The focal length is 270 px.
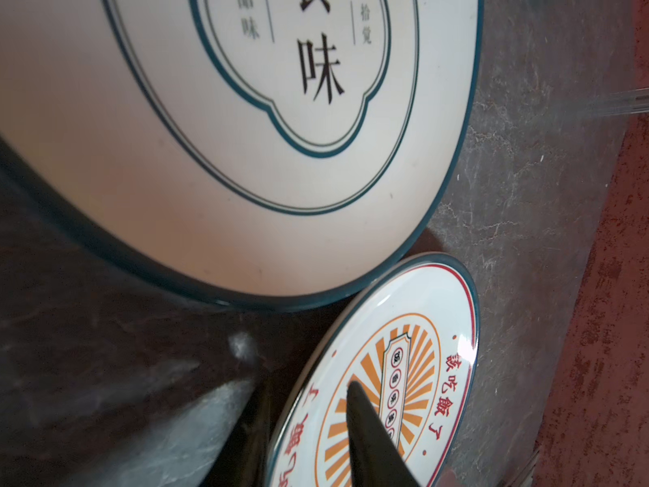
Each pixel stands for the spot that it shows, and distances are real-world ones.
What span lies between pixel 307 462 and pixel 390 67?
6.55 inches

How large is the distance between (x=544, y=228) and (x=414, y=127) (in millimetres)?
306

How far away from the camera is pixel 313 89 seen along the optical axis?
0.093 meters

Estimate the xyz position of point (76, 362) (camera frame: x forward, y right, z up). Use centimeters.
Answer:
(6.9, -6.6, -2.9)

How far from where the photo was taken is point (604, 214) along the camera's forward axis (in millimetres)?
640

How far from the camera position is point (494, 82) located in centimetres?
19.2

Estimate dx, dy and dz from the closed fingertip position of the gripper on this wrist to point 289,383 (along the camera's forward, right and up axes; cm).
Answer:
(2.6, -1.0, -0.7)

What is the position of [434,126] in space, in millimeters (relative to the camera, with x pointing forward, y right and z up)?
(133, 52, 52)

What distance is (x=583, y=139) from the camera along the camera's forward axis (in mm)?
384

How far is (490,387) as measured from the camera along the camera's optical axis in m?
0.319

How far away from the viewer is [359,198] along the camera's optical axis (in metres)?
0.115

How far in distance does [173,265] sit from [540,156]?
1.128 feet

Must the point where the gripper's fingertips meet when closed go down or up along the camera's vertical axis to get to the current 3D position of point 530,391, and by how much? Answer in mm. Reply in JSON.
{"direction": "down", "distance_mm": 176}

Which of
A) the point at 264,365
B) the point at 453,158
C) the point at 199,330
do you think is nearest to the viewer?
the point at 199,330

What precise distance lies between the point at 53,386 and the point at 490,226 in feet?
0.880

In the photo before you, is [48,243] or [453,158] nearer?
[48,243]

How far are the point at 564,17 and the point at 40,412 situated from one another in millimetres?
409

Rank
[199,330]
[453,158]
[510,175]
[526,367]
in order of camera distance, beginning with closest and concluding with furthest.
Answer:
[199,330] → [453,158] → [510,175] → [526,367]

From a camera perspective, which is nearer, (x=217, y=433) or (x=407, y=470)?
(x=407, y=470)

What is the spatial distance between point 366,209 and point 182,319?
0.079 metres

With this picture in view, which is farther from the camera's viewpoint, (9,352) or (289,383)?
(289,383)

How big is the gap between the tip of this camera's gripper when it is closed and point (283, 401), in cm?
3.2

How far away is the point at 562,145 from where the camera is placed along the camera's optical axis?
1.070 ft

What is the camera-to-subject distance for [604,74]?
38.9 cm

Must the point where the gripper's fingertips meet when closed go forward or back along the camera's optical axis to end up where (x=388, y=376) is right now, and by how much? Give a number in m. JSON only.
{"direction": "forward", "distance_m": 0.065}

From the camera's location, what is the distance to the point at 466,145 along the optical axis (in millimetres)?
183

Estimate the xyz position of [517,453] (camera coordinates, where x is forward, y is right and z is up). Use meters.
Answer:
(0.498, 0.333, -0.341)
